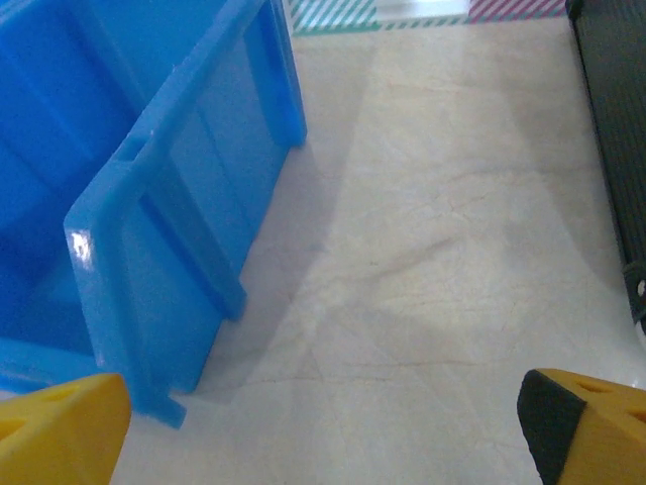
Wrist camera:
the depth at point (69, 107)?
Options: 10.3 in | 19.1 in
10.3 in
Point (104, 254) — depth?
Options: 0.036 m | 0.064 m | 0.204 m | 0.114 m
0.114 m
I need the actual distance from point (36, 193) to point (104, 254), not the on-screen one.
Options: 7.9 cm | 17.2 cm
17.2 cm
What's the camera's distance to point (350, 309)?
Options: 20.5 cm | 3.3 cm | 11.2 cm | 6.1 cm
20.5 cm
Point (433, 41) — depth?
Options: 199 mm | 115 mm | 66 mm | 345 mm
345 mm
